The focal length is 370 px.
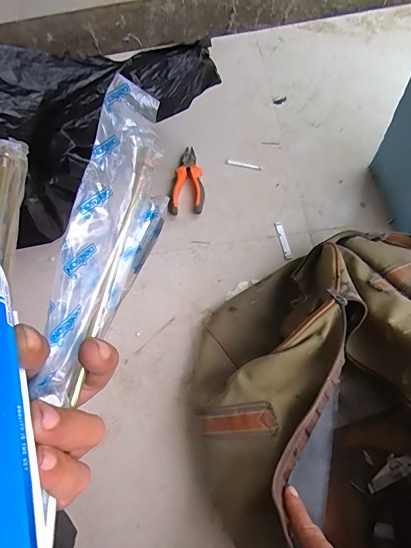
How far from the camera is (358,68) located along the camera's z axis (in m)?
0.835

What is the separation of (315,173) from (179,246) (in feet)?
0.975

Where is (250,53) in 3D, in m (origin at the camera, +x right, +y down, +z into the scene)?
(0.109, -0.534, 0.905)

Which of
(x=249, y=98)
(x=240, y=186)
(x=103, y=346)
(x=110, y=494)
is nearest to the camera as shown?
(x=103, y=346)

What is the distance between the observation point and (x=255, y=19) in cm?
113.6

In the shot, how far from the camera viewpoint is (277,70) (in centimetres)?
86.2

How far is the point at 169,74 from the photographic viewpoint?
0.593m

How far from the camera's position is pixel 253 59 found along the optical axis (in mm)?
898

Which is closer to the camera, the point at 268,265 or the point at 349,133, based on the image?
the point at 268,265

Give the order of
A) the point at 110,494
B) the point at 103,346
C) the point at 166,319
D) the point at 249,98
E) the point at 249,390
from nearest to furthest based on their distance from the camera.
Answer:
the point at 103,346 → the point at 249,390 → the point at 110,494 → the point at 166,319 → the point at 249,98

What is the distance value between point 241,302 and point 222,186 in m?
0.267

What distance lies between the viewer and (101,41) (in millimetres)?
1181

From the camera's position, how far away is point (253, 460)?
0.426 metres

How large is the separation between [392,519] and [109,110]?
53.6 cm

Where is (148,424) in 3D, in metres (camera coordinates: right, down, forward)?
(-0.084, 0.222, 0.551)

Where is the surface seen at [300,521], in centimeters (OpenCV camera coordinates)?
(8.8, 22.9, 34.7)

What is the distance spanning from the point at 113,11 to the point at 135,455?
46.46 inches

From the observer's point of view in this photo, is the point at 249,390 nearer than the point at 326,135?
Yes

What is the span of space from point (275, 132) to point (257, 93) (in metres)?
0.128

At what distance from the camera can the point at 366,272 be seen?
1.753ft

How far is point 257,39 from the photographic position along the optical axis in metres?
0.921

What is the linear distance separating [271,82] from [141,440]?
781 millimetres

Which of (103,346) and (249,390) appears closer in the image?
(103,346)
